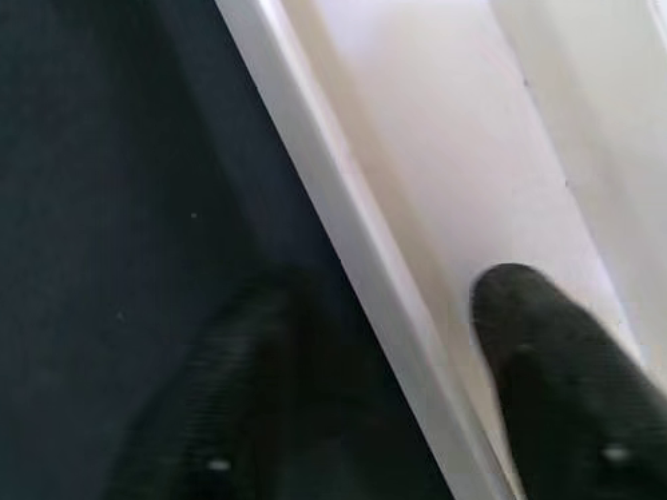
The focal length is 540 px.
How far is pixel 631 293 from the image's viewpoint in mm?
124

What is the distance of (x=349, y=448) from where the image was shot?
111 mm

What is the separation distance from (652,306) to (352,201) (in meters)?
0.08

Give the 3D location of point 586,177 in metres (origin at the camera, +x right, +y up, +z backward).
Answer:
(0.059, 0.017, -0.123)

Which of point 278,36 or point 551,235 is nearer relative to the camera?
point 278,36

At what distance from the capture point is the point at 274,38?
9.0 centimetres

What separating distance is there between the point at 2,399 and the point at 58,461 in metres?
0.02

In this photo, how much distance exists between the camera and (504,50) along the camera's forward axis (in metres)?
0.12

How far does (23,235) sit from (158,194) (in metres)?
0.03

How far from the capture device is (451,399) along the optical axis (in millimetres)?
89

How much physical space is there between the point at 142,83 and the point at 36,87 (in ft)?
0.07

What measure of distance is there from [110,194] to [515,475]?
8.8cm

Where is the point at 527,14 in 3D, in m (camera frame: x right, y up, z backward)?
(0.045, 0.055, -0.122)

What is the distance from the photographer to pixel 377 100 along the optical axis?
118mm

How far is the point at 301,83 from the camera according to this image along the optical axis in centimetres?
8.8

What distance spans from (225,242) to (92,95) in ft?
0.13

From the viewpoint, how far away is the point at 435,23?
0.12 metres

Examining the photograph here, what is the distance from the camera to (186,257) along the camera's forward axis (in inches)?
4.22

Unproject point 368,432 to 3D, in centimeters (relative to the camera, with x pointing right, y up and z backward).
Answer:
(0.7, -3.7, -11.1)

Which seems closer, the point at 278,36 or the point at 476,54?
the point at 278,36
